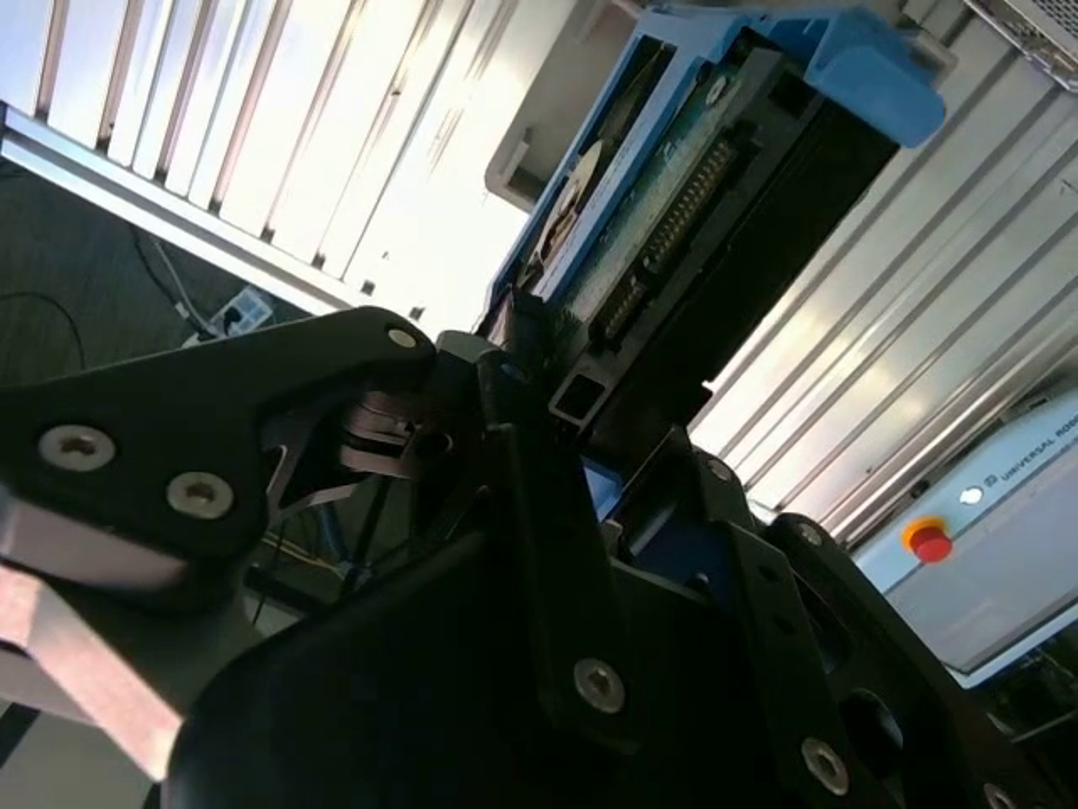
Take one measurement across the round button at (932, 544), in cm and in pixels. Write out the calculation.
Physical size ~ 3.2 cm
Endpoints: (910, 544), (952, 544)
Size in pixels = 952 - 910 = 42 px
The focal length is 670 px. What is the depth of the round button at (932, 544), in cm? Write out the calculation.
Depth = focal length * physical size / size in pixels = 670 * 3.2 / 42 = 51.0 cm
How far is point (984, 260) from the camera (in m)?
0.473
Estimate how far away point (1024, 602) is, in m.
0.603
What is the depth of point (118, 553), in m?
0.064
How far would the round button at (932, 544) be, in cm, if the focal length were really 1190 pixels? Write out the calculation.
Depth = focal length * physical size / size in pixels = 1190 * 3.2 / 42 = 90.7 cm
